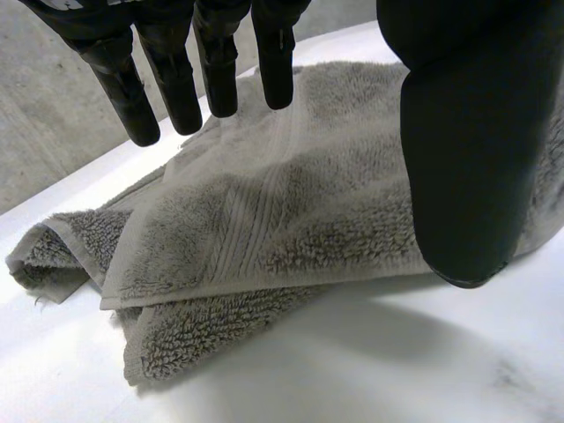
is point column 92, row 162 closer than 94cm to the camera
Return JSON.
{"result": true}
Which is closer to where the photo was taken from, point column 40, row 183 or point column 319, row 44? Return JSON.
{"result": "point column 40, row 183"}
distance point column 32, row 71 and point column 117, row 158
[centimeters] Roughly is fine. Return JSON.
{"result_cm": 18}
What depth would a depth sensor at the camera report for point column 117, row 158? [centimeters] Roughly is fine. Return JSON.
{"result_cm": 56}
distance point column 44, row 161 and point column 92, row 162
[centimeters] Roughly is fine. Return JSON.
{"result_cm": 7}
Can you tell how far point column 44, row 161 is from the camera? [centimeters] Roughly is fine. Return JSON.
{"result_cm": 57}
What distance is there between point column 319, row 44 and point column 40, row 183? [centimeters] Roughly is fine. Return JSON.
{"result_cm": 62}
